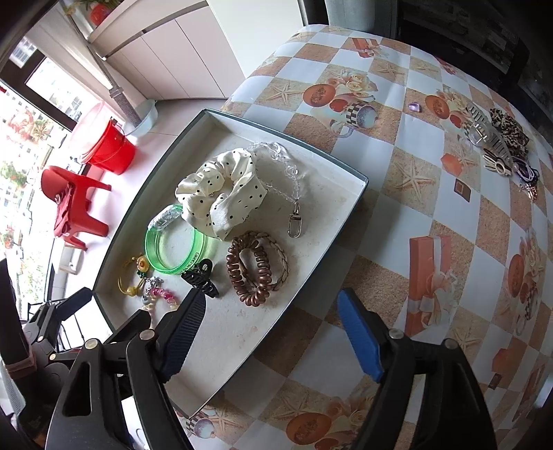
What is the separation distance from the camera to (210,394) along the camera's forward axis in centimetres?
18.2

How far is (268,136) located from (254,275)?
0.140m

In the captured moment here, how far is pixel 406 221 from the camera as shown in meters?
0.176

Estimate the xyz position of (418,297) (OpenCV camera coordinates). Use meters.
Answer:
(0.137, 0.056, 0.157)

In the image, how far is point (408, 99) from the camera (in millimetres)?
202

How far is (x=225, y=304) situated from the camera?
0.649ft

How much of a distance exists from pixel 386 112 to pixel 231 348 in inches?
12.76

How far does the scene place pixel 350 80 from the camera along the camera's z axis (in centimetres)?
22.7

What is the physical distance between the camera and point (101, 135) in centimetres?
86.4

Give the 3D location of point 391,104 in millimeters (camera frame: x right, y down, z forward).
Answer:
(158, -173, 207)

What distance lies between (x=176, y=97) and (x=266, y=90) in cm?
124.1

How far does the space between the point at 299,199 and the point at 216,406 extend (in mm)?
245

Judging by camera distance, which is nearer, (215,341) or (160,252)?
(215,341)

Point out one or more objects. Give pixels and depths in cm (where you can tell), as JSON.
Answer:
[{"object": "green bangle", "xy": [172, 249]}, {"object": "dotted white scrunchie", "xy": [221, 187], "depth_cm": 19.1}, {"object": "brown coil tie", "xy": [252, 266]}, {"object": "shallow tray", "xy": [349, 207]}, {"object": "checked tablecloth", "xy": [431, 215], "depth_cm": 16.9}]

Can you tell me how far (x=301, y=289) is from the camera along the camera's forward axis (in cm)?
16.4

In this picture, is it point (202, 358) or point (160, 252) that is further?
point (160, 252)

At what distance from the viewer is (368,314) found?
0.081m

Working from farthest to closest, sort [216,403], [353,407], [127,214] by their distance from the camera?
[127,214] → [216,403] → [353,407]
